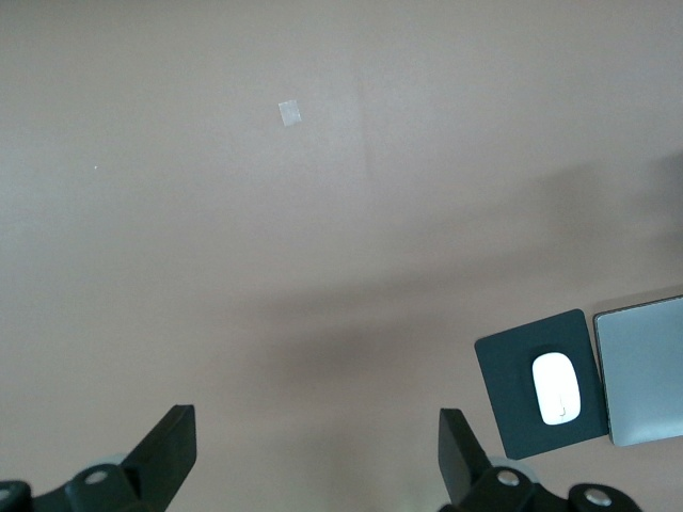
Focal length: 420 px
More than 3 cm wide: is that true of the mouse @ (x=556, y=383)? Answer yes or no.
yes

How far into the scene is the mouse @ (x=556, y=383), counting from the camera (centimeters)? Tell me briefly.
Looking through the camera, the mouse @ (x=556, y=383) is about 59.0 cm away.

